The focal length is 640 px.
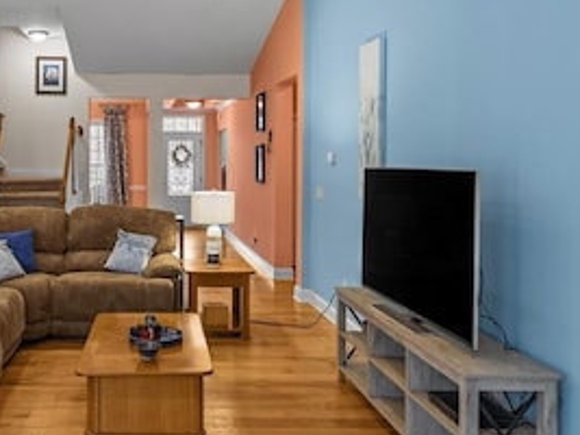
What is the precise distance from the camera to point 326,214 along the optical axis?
5.89 meters

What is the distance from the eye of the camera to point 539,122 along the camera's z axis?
3030 millimetres

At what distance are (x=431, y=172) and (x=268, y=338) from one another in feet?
7.76

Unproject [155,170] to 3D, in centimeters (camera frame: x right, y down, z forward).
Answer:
(-197, -68, 911)

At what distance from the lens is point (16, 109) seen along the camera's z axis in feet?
29.3

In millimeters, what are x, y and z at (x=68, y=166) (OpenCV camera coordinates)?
(-3134, -713, 8635)

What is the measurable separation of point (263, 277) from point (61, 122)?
12.8 ft

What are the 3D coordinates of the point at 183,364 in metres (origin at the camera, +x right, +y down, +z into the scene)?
(-0.56, 0.74, 3.29)

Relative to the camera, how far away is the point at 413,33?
4.16 metres

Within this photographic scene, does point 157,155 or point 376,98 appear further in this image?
point 157,155

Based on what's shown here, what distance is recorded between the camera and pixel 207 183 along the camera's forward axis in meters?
12.9

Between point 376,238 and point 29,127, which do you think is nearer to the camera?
point 376,238

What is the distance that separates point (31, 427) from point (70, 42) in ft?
17.5

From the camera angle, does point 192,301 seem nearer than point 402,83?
No

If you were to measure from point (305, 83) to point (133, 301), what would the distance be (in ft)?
9.09

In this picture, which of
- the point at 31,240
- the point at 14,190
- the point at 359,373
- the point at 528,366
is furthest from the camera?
the point at 14,190

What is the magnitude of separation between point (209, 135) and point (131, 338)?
960 centimetres

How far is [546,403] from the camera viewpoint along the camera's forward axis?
285cm

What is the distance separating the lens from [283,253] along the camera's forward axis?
25.0ft

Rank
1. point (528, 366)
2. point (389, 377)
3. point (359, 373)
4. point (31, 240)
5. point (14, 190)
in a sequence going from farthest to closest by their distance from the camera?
point (14, 190), point (31, 240), point (359, 373), point (389, 377), point (528, 366)

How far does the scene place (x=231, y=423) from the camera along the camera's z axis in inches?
141

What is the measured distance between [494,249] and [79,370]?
210 centimetres

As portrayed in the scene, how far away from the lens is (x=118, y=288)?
4.82 m
